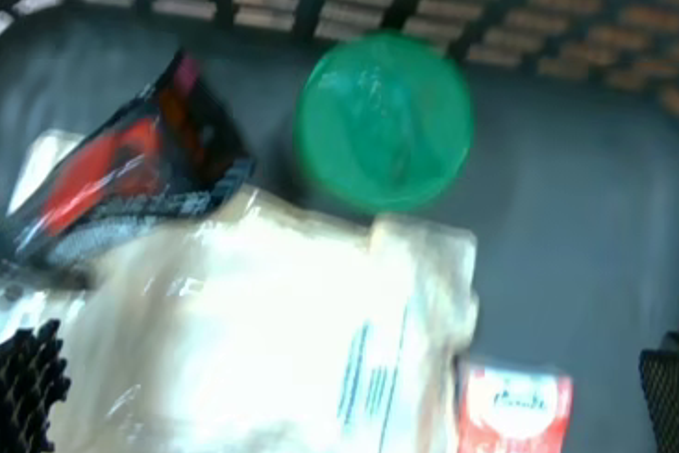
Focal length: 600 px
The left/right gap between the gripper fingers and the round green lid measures 1.1 centimeters to the right.
